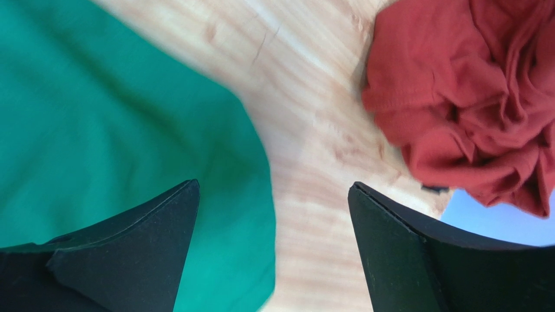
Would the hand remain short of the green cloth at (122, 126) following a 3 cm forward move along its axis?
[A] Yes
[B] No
B
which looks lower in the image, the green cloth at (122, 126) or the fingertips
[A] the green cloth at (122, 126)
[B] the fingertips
B
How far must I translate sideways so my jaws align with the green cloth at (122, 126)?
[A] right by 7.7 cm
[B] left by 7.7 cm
B
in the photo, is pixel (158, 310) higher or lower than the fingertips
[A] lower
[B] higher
A
